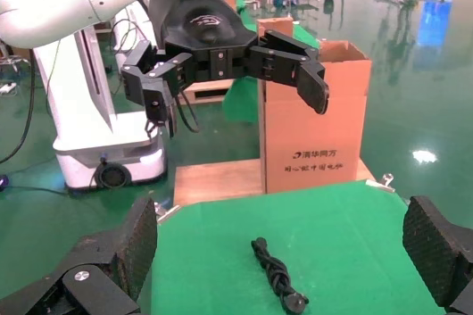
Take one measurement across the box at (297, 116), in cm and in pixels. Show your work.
Actual size ≈ 41.1 cm
Edge pixels: (260, 118), (364, 114)
Apparent size = √((364 - 260)² + (118 - 114)²) = 104 px
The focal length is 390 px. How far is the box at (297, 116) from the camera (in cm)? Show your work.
Distance = focal length × actual size / apparent size = 390 × 41.1 / 104 = 154.1 cm
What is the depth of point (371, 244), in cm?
78.4
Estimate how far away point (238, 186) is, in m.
2.158
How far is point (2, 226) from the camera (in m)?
2.082
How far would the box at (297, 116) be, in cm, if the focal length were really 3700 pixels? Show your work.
Distance = focal length × actual size / apparent size = 3700 × 41.1 / 104 = 1462.2 cm
